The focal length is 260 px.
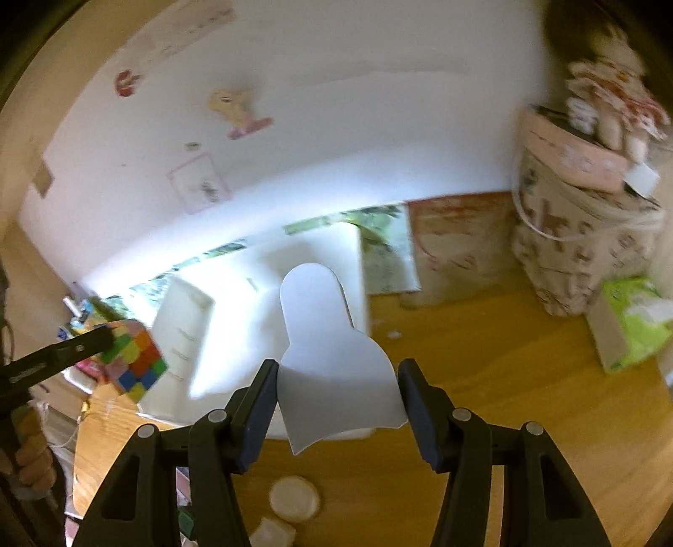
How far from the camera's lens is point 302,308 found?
113 mm

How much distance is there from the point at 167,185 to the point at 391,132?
27.9 cm

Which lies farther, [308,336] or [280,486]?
[280,486]

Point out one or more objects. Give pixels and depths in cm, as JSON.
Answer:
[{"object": "white scraper", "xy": [332, 358], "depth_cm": 10.3}]

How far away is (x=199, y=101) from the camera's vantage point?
0.184m

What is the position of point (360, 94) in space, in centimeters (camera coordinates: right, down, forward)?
(1.9, -19.6, 19.5)

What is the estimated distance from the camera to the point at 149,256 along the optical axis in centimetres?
34.5

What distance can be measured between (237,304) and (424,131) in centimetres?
36.8

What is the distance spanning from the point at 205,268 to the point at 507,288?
1.440 feet

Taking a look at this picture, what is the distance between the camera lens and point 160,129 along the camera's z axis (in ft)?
0.650

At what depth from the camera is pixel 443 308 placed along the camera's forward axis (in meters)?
0.304

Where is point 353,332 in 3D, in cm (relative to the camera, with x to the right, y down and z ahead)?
(0.5, 1.5, 10.8)

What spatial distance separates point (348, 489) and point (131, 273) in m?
0.494

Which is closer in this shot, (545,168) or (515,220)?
(545,168)

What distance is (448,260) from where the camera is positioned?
1.126 ft

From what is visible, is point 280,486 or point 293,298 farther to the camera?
point 280,486

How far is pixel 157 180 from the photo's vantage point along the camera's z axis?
0.819 ft

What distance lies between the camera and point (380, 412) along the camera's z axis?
9.4 cm
